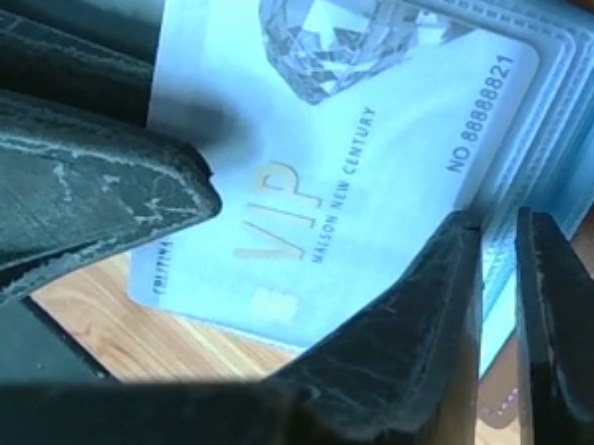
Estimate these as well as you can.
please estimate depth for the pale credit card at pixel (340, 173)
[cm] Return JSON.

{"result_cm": 14.1}

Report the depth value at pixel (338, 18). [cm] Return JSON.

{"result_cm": 12.3}

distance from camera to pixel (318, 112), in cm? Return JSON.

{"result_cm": 13.4}

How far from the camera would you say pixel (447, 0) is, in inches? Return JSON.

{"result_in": 4.6}

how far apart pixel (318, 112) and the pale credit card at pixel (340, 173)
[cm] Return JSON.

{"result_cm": 1.2}

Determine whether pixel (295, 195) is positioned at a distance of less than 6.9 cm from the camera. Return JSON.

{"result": false}

